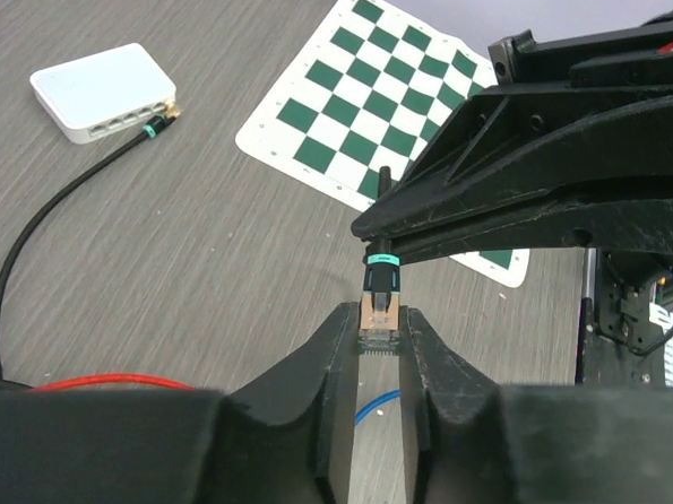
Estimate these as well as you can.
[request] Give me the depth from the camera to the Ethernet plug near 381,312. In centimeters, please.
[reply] 14.6
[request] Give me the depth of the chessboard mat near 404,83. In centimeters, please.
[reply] 60.9
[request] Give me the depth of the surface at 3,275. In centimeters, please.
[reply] 39.0
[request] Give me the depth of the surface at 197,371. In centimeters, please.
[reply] 39.7
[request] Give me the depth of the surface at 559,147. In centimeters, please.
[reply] 14.6
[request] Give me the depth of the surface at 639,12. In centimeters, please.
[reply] 59.9
